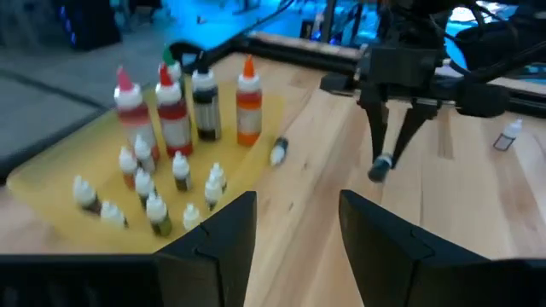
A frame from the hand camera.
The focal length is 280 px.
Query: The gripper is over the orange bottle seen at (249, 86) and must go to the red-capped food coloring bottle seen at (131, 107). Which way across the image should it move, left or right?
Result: left
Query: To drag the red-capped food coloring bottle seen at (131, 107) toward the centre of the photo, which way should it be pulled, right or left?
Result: right
